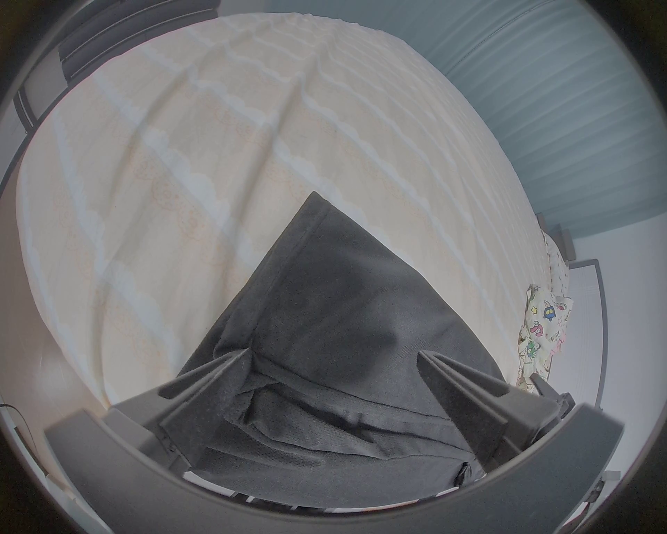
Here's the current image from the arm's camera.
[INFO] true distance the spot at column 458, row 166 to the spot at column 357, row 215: 26.0 centimeters
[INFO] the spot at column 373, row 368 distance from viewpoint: 11.7 centimeters
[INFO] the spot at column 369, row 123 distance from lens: 17.2 centimeters
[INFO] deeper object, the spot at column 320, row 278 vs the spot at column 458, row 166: The spot at column 458, row 166
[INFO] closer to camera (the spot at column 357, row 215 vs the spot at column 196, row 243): The spot at column 196, row 243
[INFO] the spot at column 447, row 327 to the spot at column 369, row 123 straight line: 23.9 centimeters
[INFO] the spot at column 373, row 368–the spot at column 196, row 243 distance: 14.4 centimeters
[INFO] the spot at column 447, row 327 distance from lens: 15.8 centimeters
